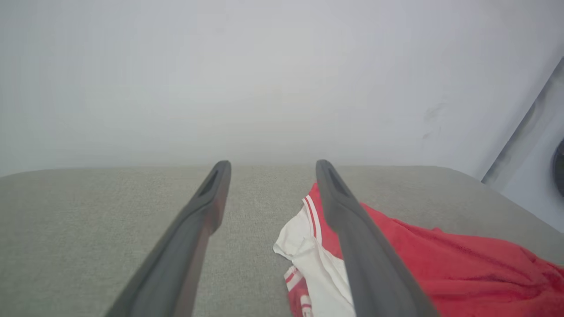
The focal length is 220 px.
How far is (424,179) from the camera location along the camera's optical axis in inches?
19.95

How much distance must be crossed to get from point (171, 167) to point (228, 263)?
247 millimetres

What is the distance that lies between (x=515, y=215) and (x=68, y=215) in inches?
31.42

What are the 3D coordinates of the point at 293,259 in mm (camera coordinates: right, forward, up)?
(15, 256, -130)

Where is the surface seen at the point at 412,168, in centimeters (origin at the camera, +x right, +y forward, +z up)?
(35.0, 56.6, -4.5)

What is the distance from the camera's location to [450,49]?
0.643 m

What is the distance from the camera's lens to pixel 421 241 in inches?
10.67

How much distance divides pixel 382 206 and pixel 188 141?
488mm

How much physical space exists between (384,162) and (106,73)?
2.818 feet

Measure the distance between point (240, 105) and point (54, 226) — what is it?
42.1cm

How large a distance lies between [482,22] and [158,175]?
3.231ft

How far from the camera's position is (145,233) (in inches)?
10.31

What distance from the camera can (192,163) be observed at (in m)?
0.608

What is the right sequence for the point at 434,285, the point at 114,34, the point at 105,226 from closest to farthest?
1. the point at 434,285
2. the point at 105,226
3. the point at 114,34

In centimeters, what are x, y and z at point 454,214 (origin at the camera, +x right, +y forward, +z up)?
(32.6, 39.0, -11.9)

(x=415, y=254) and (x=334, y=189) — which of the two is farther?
(x=415, y=254)

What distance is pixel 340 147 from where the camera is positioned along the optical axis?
0.709m

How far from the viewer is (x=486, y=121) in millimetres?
831

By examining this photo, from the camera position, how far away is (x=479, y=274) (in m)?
0.236

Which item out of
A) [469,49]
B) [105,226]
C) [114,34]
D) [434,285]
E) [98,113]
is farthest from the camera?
[469,49]

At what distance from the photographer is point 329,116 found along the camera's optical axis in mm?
646

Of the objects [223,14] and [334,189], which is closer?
[334,189]

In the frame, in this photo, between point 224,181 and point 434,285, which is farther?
point 434,285
